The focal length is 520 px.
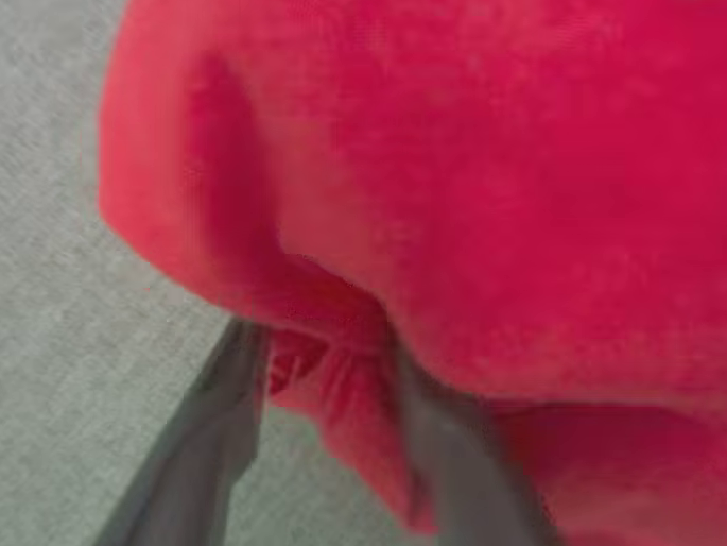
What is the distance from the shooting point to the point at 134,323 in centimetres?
12.3

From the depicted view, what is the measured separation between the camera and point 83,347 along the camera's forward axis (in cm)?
12.3

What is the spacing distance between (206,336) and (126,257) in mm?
28

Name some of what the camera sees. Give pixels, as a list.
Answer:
- red garment (577, 181)

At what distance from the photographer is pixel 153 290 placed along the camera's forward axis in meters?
0.124

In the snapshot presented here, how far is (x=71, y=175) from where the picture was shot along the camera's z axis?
5.15 inches

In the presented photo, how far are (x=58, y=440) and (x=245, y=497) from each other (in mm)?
47

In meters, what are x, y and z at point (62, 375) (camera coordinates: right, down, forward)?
(-0.073, 0.025, 0.123)

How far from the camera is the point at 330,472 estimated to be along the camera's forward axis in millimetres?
115

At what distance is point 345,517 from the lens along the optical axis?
0.373 feet

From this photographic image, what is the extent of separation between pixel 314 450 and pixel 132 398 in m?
0.045

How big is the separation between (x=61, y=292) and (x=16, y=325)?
0.046 feet

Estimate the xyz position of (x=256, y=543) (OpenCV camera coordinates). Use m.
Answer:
(-0.024, 0.060, 0.114)

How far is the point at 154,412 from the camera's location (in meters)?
0.120

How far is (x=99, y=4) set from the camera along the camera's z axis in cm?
14.0
